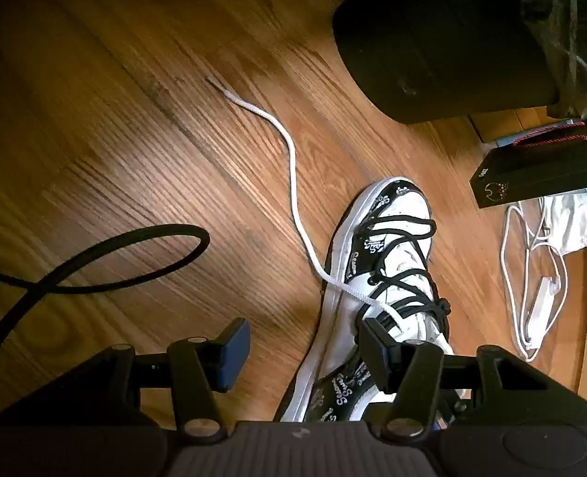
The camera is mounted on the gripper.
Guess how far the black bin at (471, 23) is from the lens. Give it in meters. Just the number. 0.217
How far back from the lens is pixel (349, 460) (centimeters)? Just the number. 5.0
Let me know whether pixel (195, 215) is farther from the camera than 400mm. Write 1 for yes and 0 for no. 0
